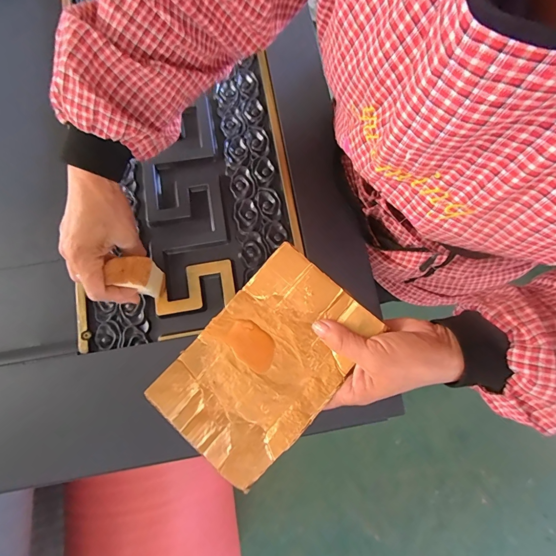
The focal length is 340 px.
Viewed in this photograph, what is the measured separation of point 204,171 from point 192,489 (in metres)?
0.786

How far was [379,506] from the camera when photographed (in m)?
1.121

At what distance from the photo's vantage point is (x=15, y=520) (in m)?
0.573

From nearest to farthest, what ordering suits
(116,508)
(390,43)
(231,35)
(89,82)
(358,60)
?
(390,43)
(358,60)
(89,82)
(231,35)
(116,508)

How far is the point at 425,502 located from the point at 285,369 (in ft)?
3.805

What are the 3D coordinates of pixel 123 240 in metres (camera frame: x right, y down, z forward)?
(-0.148, -0.036, 0.324)

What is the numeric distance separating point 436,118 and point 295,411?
0.222 metres

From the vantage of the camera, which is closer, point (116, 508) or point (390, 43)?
point (390, 43)

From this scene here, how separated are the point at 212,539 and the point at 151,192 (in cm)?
86.7

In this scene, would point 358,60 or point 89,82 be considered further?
point 89,82

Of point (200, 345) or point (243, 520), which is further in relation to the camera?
point (243, 520)

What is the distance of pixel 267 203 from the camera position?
421 mm

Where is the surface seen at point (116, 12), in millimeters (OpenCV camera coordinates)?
(-126, -206, 262)

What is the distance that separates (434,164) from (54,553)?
1.461m

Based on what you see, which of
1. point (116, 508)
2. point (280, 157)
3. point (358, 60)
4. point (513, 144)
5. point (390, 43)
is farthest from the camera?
point (116, 508)

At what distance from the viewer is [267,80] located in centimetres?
43.5

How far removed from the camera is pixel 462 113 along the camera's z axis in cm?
16.7

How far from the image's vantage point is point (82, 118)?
268 mm

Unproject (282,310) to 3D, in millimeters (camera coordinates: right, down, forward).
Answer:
(4, 28, 287)

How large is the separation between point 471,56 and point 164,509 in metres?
0.986

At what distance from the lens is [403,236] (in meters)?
0.380

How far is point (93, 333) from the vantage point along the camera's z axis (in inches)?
15.08

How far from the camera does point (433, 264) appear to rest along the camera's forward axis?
1.242 ft
